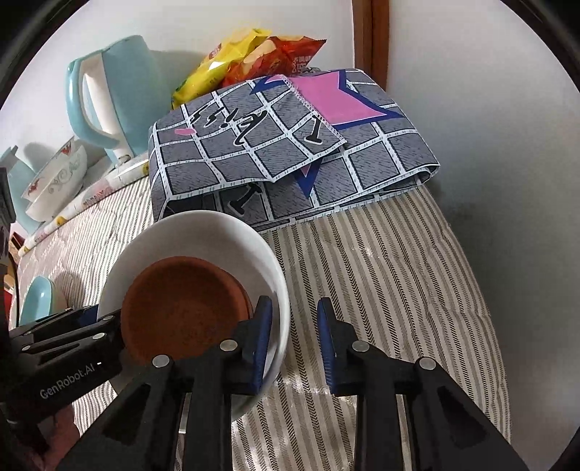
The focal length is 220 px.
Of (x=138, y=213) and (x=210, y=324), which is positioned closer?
(x=210, y=324)

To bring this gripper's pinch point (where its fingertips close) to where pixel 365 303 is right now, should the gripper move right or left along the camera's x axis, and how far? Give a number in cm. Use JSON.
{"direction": "right", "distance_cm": 4.8}

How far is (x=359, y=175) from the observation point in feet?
0.579

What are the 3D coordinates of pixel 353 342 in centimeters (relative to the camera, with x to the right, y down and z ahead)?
(2.2, 3.6, 7.5)

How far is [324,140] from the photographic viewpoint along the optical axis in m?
0.180

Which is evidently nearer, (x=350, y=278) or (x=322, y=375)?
(x=322, y=375)

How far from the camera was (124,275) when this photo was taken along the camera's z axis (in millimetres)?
114

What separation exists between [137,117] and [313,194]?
0.274m

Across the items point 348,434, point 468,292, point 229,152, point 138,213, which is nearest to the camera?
point 348,434

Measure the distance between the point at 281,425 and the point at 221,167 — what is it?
19.1cm

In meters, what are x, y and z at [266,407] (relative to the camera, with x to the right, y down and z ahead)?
(-0.018, 0.103, 0.116)

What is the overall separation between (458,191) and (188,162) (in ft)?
1.163

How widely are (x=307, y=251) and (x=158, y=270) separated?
10.6 cm

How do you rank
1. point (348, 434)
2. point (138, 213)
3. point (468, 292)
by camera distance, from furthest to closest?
point (138, 213) → point (468, 292) → point (348, 434)

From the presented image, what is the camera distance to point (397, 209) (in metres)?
0.181

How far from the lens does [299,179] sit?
0.187 meters

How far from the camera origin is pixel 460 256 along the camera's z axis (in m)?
0.153

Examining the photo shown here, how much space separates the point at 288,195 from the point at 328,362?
0.470ft

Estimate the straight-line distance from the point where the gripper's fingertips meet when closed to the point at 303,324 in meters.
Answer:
0.021

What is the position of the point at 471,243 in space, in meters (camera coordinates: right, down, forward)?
(0.272, -0.005, 0.264)

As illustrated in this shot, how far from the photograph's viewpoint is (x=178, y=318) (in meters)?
0.111

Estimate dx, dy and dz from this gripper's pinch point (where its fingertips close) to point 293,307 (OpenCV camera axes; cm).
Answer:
(-0.1, 0.5, 2.0)

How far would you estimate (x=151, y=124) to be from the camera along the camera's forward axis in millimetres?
238

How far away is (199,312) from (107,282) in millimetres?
68

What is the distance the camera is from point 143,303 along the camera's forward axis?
4.09 inches

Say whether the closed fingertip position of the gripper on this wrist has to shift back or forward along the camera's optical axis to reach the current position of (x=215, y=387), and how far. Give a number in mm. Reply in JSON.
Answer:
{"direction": "back", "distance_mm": 74}
